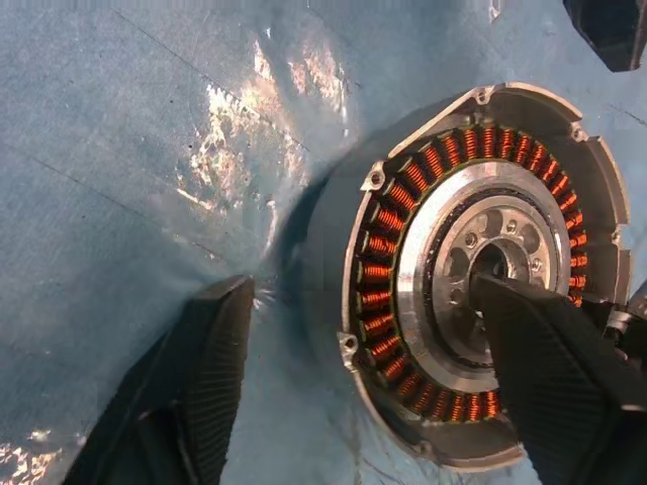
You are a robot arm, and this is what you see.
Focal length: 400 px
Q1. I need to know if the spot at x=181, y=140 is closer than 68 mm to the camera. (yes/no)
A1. No

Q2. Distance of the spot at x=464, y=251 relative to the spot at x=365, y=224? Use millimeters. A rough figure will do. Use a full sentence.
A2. Measured point to point, the spot at x=365, y=224 and the spot at x=464, y=251 are 27 mm apart.

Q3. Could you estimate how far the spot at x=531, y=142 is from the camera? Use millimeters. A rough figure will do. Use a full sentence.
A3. From the lens, the spot at x=531, y=142 is about 109 mm away.

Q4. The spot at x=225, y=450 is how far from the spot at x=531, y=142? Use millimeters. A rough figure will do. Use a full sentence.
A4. Going straight from the spot at x=531, y=142 to the spot at x=225, y=450 covers 107 mm.

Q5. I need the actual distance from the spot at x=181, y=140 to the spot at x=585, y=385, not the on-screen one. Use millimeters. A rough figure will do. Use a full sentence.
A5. The segment joining the spot at x=181, y=140 and the spot at x=585, y=385 has a length of 93 mm.

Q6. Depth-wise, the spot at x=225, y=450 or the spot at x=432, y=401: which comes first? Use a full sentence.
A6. Between the spot at x=432, y=401 and the spot at x=225, y=450, the nearer to the camera turns out to be the spot at x=225, y=450.

